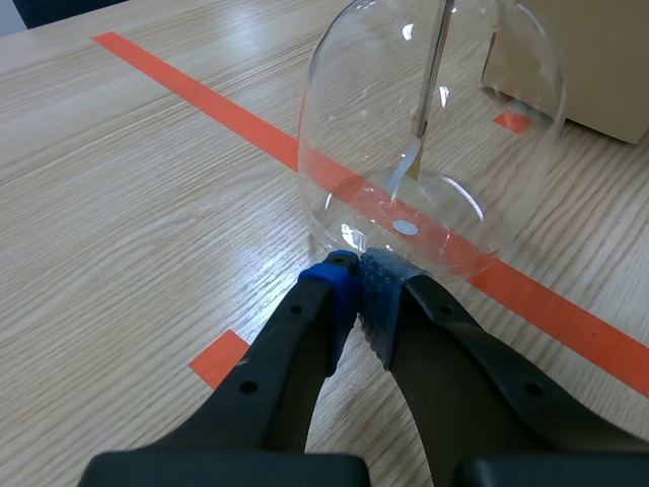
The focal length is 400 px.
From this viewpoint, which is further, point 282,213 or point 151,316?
point 282,213

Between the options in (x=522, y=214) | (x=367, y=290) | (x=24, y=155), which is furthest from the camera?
(x=24, y=155)

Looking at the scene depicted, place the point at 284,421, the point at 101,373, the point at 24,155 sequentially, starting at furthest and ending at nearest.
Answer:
1. the point at 24,155
2. the point at 101,373
3. the point at 284,421

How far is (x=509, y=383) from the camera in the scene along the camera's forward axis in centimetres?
6.6

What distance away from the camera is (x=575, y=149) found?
221 mm

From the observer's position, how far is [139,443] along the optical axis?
128 mm

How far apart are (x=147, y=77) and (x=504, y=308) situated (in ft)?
0.919

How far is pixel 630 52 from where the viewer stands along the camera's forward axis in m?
0.198

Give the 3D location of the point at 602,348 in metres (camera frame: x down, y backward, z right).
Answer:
(0.036, -0.145, 0.101)

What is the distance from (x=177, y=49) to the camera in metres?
0.316

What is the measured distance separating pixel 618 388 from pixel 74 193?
25.6 centimetres

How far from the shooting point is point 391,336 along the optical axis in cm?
10.4

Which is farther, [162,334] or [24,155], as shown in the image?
[24,155]

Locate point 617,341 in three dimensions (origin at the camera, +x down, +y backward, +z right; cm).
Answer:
(3.3, -14.7, 10.8)

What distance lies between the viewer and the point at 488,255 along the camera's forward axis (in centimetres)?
17.4

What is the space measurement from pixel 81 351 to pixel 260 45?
26.6cm

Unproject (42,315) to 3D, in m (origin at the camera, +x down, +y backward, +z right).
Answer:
(0.026, -0.160, -0.116)

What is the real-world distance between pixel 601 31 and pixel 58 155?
302mm

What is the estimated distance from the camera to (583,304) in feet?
0.516

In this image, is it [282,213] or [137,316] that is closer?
[137,316]

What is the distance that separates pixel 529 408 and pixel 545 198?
16.4 cm

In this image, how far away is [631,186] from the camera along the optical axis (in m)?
0.201

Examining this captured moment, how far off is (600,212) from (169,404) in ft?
0.675
